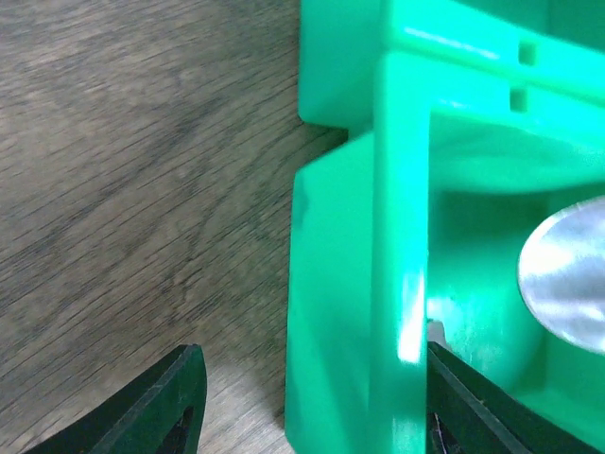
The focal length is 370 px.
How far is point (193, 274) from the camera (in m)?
0.13
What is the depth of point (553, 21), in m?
0.20
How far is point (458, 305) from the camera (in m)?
0.16
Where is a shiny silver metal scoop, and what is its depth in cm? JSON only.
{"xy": [561, 260], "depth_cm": 12.9}
